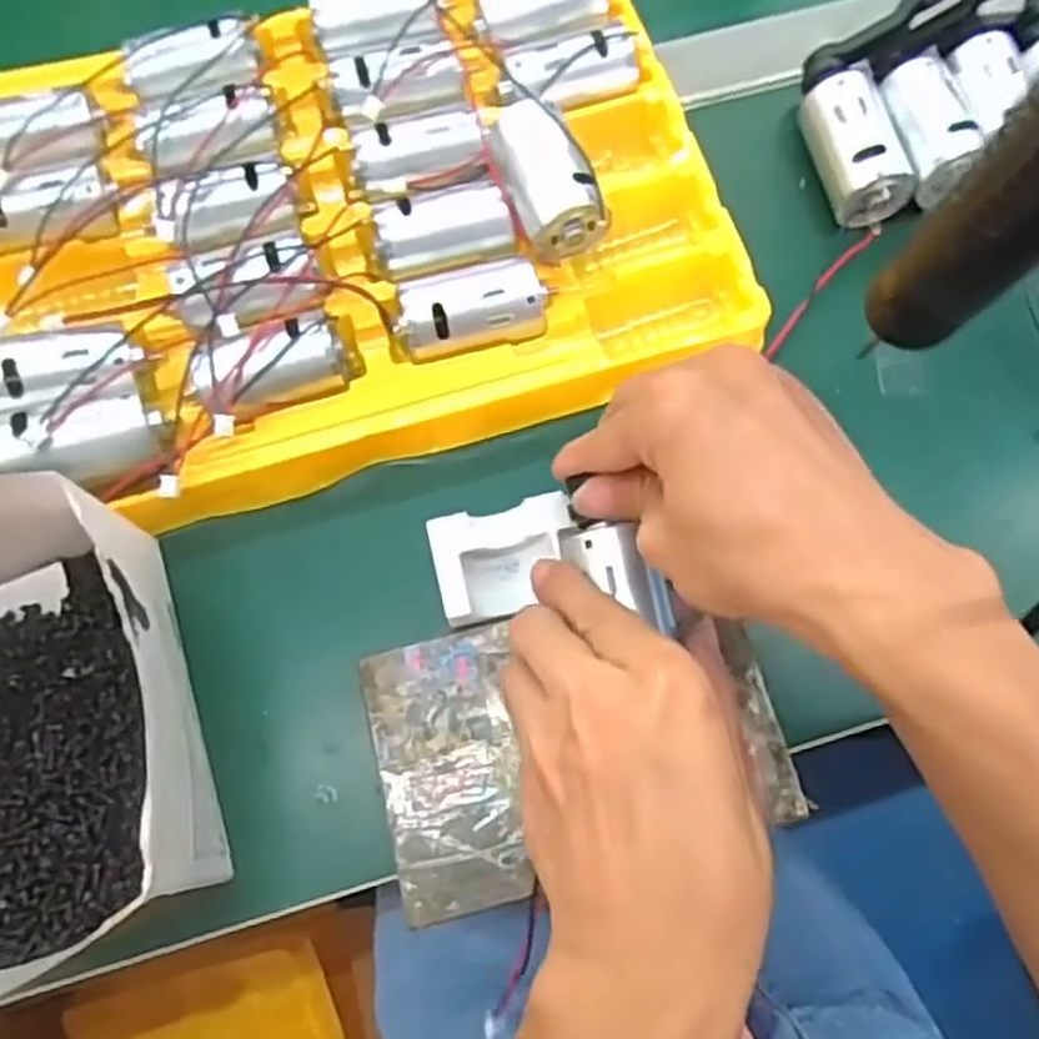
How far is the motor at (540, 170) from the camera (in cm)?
37.1
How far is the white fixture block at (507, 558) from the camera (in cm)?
33.8
